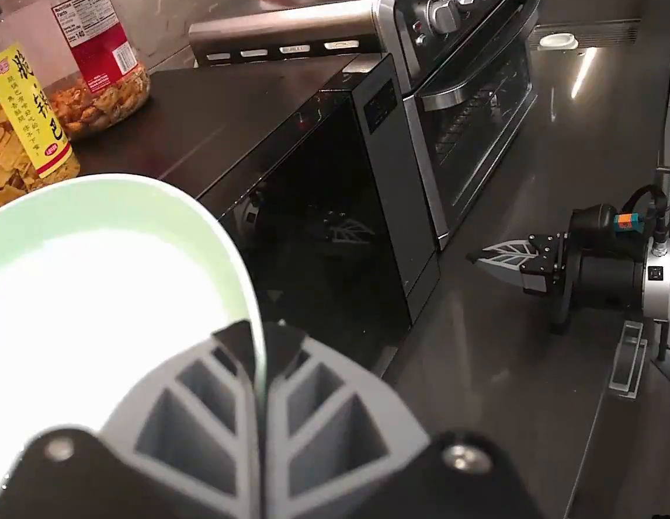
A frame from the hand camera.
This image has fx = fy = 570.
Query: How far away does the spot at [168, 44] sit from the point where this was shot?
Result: 78.3 cm
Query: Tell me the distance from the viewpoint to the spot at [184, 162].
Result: 45.8 cm
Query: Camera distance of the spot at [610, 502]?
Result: 127.2 cm
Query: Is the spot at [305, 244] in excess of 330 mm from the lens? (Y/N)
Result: Y
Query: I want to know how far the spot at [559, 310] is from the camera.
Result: 54.2 cm
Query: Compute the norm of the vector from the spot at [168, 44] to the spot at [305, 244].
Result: 49.5 cm
